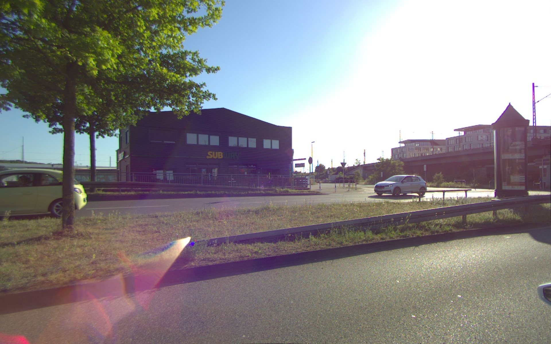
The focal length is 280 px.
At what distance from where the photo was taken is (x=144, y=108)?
656 centimetres

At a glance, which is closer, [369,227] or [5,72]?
[5,72]

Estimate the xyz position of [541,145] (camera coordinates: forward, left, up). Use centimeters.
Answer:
(4322, -4044, 426)

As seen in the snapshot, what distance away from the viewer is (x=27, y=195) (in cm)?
815

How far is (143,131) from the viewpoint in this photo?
2556 centimetres

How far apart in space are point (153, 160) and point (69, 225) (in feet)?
70.7

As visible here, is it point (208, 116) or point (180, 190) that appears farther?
point (208, 116)

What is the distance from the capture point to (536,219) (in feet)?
29.1

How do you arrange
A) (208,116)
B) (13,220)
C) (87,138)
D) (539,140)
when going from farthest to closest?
(539,140) → (208,116) → (87,138) → (13,220)

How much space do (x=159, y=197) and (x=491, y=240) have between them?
13.8 meters

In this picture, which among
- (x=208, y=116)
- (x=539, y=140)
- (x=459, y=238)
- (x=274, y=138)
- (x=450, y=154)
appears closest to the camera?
(x=459, y=238)

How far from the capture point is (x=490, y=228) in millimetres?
7699

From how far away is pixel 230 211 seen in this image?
887 centimetres

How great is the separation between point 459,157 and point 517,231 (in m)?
63.7

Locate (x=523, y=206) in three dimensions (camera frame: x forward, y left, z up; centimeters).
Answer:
(1140, -991, -127)

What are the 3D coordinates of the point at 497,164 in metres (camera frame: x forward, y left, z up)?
(16.45, -12.79, 0.54)

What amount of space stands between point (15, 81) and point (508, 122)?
20.8m

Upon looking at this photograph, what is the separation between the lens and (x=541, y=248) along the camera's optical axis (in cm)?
563

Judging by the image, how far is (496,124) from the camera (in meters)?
16.5

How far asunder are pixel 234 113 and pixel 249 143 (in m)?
3.57

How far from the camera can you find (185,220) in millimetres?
7629

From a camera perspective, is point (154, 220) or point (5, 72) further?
point (154, 220)

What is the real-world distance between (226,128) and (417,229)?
26.0m
